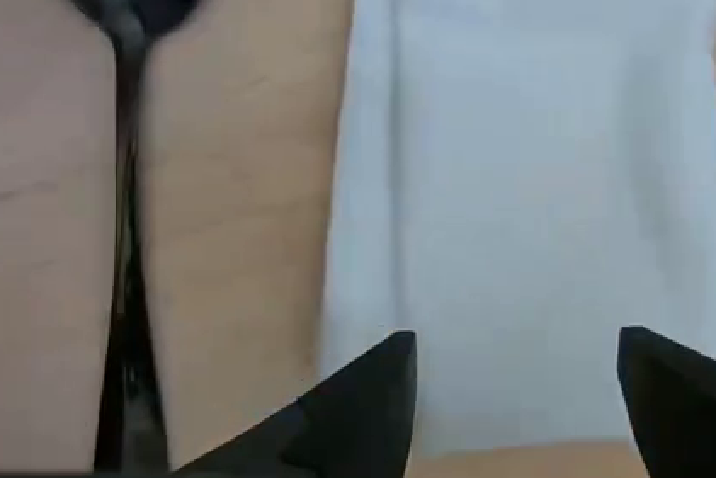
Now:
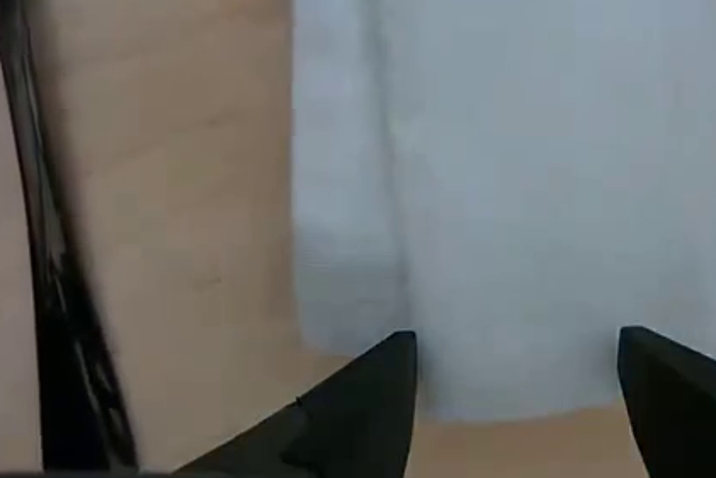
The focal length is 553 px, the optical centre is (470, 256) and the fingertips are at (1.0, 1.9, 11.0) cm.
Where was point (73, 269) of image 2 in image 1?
[139, 302]
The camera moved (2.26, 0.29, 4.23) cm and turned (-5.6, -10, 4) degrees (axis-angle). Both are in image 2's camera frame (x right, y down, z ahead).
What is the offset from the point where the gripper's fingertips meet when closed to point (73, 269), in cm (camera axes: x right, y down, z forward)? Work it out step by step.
Match in image 1: (139, 302)
Lens distortion: small
Without the rotation = (139, 302) rotated by (5.6, 10, -4) degrees = (262, 264)
Shift in x = 262 - 73 = 189 px
Pixels from centre = 262 - 470 = -208 px
Depth = (focal length × move right - pixels from centre × move ahead) / shift = (553 × 2.26 - (-208) × 4.23) / 189 = (1249.78 - (-879.84)) / 189 = 2129.62 / 189 = 11.3 cm
Right of the camera = (x - centre x) × depth / focal length = (73 - 470) × 11.3 / 553 = -8.1 cm
Down from the camera = (y - centre y) × depth / focal length = (269 - 256) × 11.3 / 553 = 0.3 cm
Offset = (right, down, depth) - fingertips = (-8.1, 0.3, 11.3) - (1.0, 1.9, 11.0) = (-9.1, -1.6, 0.3) cm
Between the fingers? no
